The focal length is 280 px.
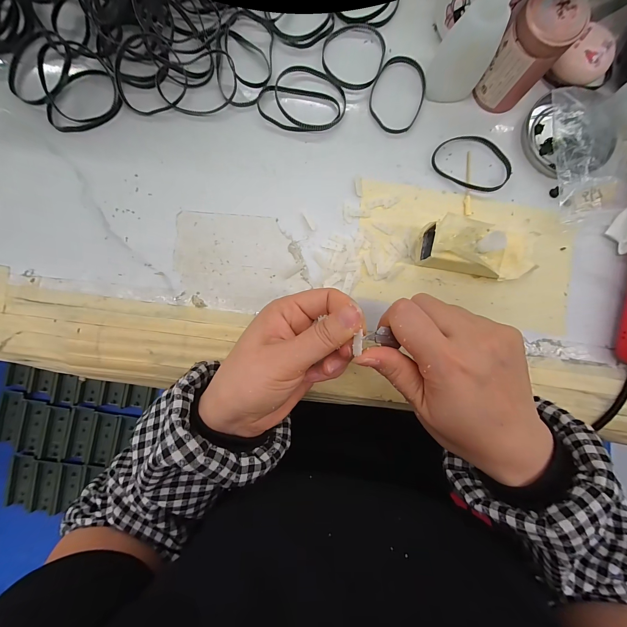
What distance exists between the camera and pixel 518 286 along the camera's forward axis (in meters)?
0.253

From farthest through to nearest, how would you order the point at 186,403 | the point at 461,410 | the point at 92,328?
the point at 92,328 > the point at 186,403 > the point at 461,410

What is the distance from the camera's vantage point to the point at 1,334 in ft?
0.800

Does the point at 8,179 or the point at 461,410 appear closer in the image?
the point at 461,410

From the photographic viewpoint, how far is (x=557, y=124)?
9.57 inches

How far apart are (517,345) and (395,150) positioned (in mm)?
196

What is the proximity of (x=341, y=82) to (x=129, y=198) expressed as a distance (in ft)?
0.708

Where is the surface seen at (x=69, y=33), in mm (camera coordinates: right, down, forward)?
(-222, -255, 253)

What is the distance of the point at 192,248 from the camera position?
0.249 metres

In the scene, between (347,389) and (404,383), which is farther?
(347,389)

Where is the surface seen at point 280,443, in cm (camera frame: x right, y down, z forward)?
(-2.5, 9.9, 21.1)

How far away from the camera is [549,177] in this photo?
0.251m

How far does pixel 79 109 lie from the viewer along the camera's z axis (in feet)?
0.819

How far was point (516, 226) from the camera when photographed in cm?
22.1

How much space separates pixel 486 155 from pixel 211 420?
320mm

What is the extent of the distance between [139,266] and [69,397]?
17.74 inches

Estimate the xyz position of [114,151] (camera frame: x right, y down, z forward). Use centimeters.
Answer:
(-17.8, -14.5, 24.8)

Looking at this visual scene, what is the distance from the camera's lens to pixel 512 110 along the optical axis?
0.843 feet

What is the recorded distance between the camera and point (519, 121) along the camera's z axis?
0.255 m

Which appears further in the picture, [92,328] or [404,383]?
[92,328]

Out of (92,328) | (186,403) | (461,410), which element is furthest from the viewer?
(92,328)

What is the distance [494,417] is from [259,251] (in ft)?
0.691

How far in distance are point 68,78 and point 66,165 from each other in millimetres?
74
